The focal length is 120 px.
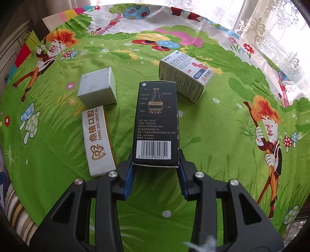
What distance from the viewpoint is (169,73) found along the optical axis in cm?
15.4

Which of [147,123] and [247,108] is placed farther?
[247,108]

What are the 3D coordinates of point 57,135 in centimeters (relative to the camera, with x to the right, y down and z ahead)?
(-14.4, 2.1, 12.8)

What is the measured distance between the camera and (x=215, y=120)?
0.157 meters

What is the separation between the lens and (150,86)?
0.118m

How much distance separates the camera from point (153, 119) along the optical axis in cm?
10.3

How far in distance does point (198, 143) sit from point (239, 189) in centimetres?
8.6

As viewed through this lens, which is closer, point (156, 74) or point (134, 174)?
point (134, 174)

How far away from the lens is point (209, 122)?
15.5 centimetres

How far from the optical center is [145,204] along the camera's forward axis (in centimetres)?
10.5

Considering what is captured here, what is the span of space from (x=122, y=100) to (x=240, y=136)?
0.183 metres

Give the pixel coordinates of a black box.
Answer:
(157, 124)

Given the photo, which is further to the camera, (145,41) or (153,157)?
(145,41)

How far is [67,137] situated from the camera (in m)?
0.129

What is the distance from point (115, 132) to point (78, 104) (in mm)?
78

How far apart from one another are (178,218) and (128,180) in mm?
83

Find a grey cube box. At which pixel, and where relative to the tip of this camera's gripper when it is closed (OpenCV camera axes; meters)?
(98, 87), offset (-0.069, -0.075, -0.004)

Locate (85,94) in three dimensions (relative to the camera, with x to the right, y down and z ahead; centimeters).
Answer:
(-8.5, -3.1, 12.2)

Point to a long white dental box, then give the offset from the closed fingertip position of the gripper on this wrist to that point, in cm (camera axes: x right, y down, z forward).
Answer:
(98, 141), offset (-6.3, -1.4, -1.3)

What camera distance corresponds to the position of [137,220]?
0.096 meters
